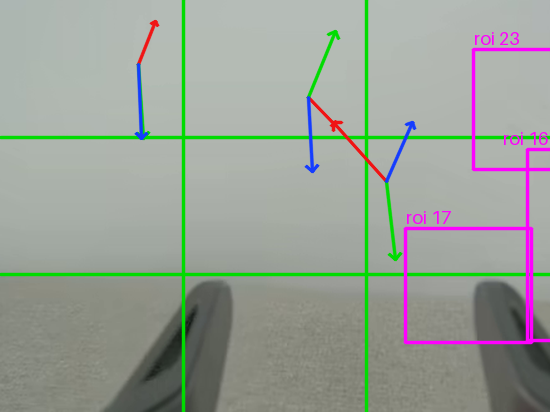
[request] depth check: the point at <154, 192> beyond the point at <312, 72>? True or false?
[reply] true
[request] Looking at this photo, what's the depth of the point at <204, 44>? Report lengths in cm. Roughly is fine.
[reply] The point at <204, 44> is at a depth of 64 cm.
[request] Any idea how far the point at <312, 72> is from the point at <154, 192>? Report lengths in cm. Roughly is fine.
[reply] Measured in 3D, the distance from the point at <312, 72> to the point at <154, 192> is 23 cm.
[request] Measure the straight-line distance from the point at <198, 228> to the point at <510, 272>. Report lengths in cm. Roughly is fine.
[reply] Straight-line distance, the point at <198, 228> to the point at <510, 272>: 36 cm.
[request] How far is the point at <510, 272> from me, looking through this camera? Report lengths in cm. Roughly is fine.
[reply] From the look of it, the point at <510, 272> is 66 cm from the camera.
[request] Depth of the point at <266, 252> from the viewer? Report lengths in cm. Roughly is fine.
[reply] From the lens, the point at <266, 252> is about 72 cm away.
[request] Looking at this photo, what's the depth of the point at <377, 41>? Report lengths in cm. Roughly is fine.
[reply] The camera sees the point at <377, 41> at a depth of 60 cm.
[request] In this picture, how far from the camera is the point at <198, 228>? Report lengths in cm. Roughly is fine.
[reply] The point at <198, 228> sits 73 cm from the camera.
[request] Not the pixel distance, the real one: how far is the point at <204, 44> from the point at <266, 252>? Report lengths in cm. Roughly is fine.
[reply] The actual distance between the point at <204, 44> and the point at <266, 252> is close to 24 cm.
